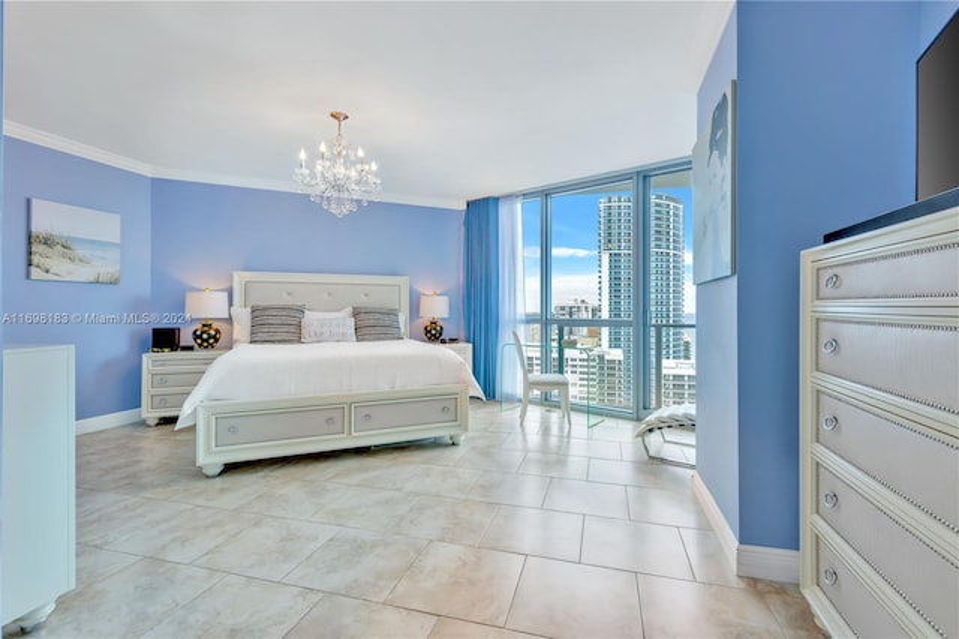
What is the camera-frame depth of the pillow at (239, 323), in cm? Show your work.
Opposite edges: (240, 306), (241, 343)
Actual span across the line of sight ≈ 37.6 cm
Span in the image = √((241 − 240)² + (343 − 306)²) = 37 px
Focal length ≈ 450 px
Distance = focal length × actual span / span in the image = 450 × 37.6 / 37 = 457.3 cm
